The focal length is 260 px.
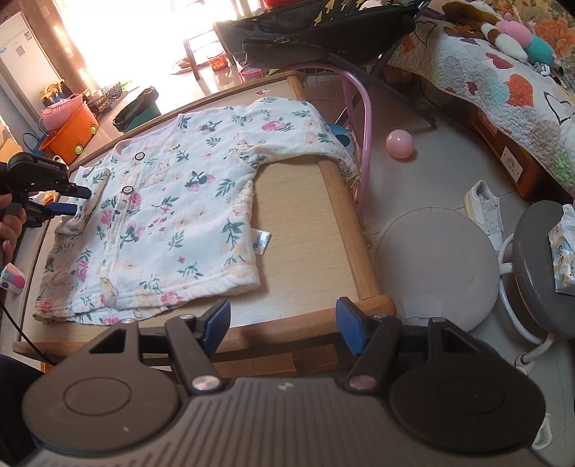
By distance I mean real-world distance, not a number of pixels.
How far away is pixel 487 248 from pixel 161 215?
0.575 metres

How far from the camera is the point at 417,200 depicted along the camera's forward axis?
2.386ft

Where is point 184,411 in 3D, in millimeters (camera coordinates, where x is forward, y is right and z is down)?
(45, -21, 36)

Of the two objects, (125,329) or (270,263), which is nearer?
(125,329)

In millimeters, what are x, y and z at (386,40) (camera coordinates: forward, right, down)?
(554, 291, -569)

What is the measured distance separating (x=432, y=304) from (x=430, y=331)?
0.417m

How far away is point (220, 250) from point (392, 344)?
0.160 metres

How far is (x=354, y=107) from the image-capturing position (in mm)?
711

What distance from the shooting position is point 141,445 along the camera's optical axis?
0.033 meters

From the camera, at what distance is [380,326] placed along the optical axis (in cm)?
8.3

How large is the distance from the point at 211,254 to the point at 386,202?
26.03 inches

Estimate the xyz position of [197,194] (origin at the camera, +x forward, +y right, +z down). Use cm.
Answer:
(25.7, -8.7, -4.7)

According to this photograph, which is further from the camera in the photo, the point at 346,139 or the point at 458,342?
the point at 346,139

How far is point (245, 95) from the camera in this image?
0.361m

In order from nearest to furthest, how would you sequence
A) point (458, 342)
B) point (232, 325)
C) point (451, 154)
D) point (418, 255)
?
point (458, 342), point (232, 325), point (418, 255), point (451, 154)

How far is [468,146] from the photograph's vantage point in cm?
78.9

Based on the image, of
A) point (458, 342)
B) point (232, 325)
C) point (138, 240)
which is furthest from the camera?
point (138, 240)

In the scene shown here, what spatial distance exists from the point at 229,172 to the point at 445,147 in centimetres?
89.7

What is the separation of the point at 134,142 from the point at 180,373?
1.406 feet

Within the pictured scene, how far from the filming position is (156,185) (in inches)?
11.22

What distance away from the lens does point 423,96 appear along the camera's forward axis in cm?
98.8

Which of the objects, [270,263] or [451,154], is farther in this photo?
[451,154]

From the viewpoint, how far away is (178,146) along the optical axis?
0.319 m
